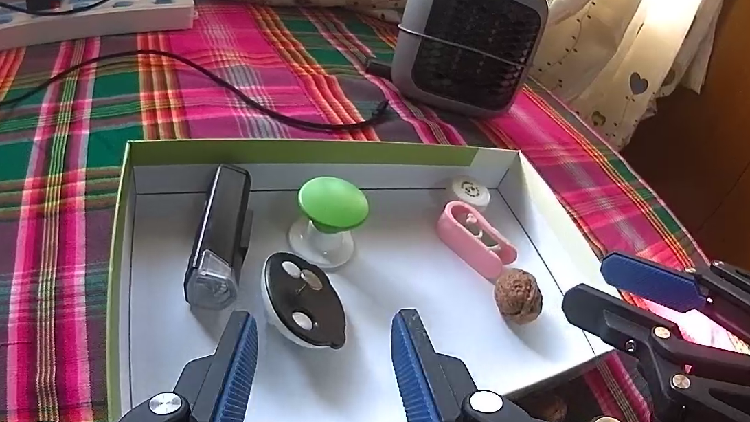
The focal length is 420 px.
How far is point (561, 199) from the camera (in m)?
0.302
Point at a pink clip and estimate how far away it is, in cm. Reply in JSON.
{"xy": [476, 238], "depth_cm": 21.8}
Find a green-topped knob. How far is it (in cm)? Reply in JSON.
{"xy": [332, 204], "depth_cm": 19.2}
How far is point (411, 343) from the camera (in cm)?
10.1
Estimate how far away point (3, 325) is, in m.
0.142
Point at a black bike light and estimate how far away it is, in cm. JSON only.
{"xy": [218, 238], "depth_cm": 16.8}
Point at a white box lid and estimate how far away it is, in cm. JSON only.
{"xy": [158, 283], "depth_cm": 17.6}
